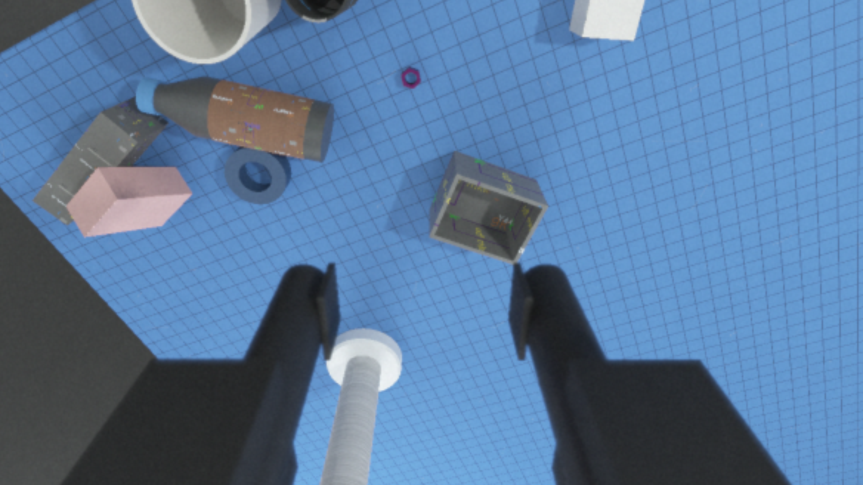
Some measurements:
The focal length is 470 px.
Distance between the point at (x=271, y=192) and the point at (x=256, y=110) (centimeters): 9.6 centimetres
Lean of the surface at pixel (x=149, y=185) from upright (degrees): 0 deg
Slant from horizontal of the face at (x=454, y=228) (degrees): 90 deg
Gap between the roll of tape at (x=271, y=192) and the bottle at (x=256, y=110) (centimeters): 0.6 centimetres
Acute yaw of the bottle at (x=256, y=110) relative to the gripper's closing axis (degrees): 12 deg
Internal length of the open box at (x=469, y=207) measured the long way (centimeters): 8.0 centimetres
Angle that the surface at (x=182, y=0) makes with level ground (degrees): 84 deg
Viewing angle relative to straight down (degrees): 32 deg
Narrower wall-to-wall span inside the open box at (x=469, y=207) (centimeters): 6.0 centimetres
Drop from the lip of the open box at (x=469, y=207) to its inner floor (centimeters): 5.3 centimetres
